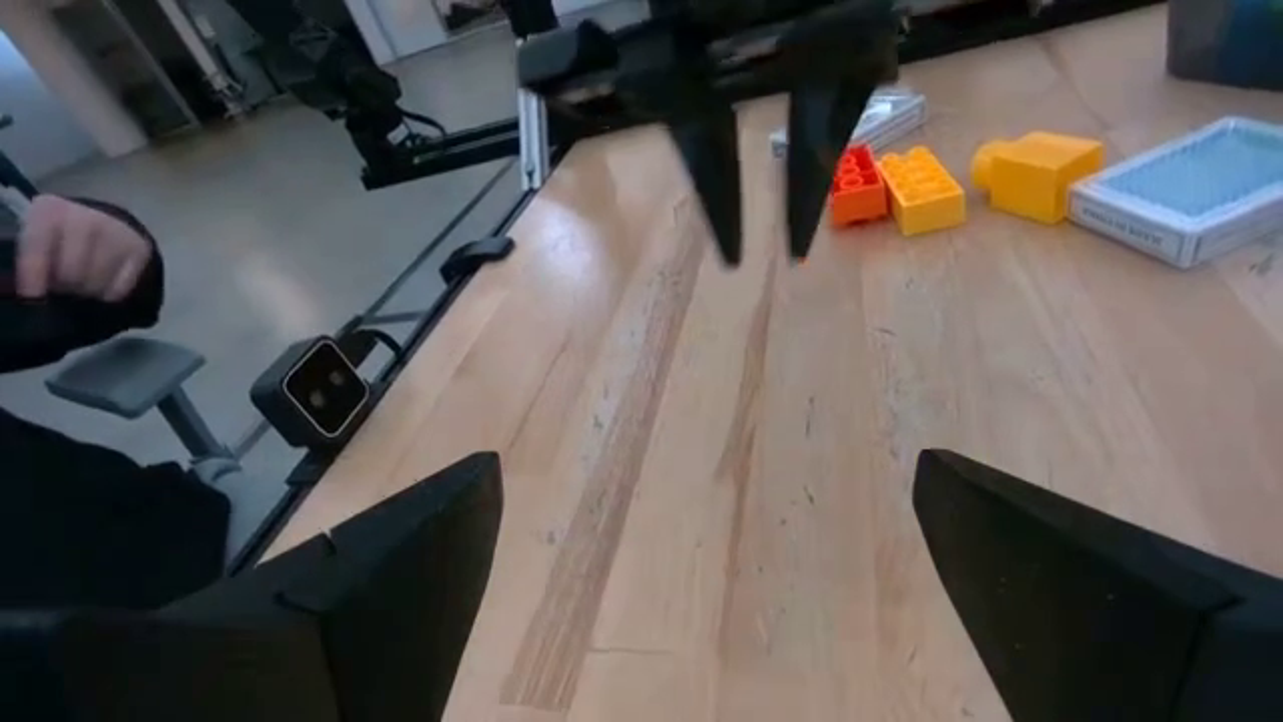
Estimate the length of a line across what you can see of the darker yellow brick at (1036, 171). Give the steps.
Actual span: about 4.4 cm
Edges: (1027, 218), (1044, 133)
Apparent span = sqrt((1044 - 1027)^2 + (218 - 133)^2) = 87 px
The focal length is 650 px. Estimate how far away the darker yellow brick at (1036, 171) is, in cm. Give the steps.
Depth = focal length * actual span / apparent span = 650 * 4.4 / 87 = 32.9 cm
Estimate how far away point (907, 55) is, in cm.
56.5
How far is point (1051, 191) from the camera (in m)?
0.317
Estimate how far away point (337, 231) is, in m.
3.323
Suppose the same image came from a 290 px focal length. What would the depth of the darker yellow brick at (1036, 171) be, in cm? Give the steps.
Depth = focal length * actual span / apparent span = 290 * 4.4 / 87 = 14.7 cm
